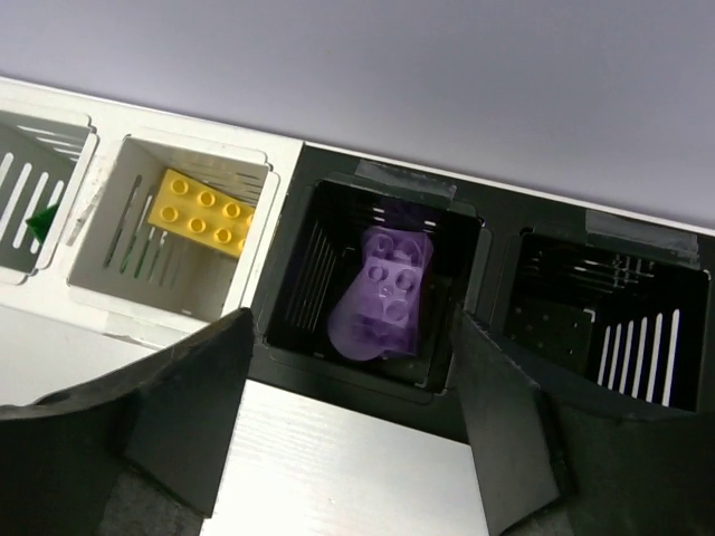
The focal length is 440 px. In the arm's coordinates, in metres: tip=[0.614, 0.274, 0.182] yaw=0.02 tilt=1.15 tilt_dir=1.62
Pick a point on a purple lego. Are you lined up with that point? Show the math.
Purple lego: pixel (385, 293)
Going straight down, the gripper lands at: (369, 343)
Gap right in the image ≈ 0.009 m
Gap up in the image ≈ 0.025 m
Image right, in the arm's axes = (cos(yaw), sin(yaw)) = (cos(0.02), sin(0.02)) = (1.000, 0.020)
Image up, in the arm's axes = (-sin(yaw), cos(yaw)) = (-0.020, 1.000)
Move = gap right × image right + gap up × image up = 0.009 × (1.000, 0.020) + 0.025 × (-0.020, 1.000) = (0.008, 0.025) m
Goal = tip + move = (0.614, 0.274) + (0.008, 0.025) = (0.622, 0.299) m
Distance to move = √(0.008² + 0.025²) = 0.026 m
Lined up (within 0.02 m)? 0.026 ≥ 0.02, so no
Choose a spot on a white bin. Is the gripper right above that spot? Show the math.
White bin: pixel (276, 190)
Going straight down, the gripper lands at: (369, 343)
Gap right in the image ≈ -0.038 m
Gap up in the image ≈ 0.063 m
Image right, in the arm's axes = (cos(yaw), sin(yaw)) = (cos(0.02), sin(0.02)) = (1.000, 0.020)
Image up, in the arm's axes = (-sin(yaw), cos(yaw)) = (-0.020, 1.000)
Move = gap right × image right + gap up × image up = -0.038 × (1.000, 0.020) + 0.063 × (-0.020, 1.000) = (-0.039, 0.062) m
Goal = tip + move = (0.614, 0.274) + (-0.039, 0.062) = (0.575, 0.336) m
Distance to move = √((-0.039)² + 0.062²) = 0.073 m
Lined up (within 0.02 m)? 0.073 ≥ 0.02, so no
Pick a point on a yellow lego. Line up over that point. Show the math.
Yellow lego: pixel (202, 211)
Going straight down, the gripper lands at: (369, 343)
Gap right in the image ≈ -0.094 m
Gap up in the image ≈ 0.074 m
Image right, in the arm's axes = (cos(yaw), sin(yaw)) = (cos(0.02), sin(0.02)) = (1.000, 0.020)
Image up, in the arm's axes = (-sin(yaw), cos(yaw)) = (-0.020, 1.000)
Move = gap right × image right + gap up × image up = -0.094 × (1.000, 0.020) + 0.074 × (-0.020, 1.000) = (-0.095, 0.072) m
Goal = tip + move = (0.614, 0.274) + (-0.095, 0.072) = (0.519, 0.346) m
Distance to move = √((-0.095)² + 0.072²) = 0.119 m
Lined up before the move (within 0.02 m)? 0.119 ≥ 0.02, so no
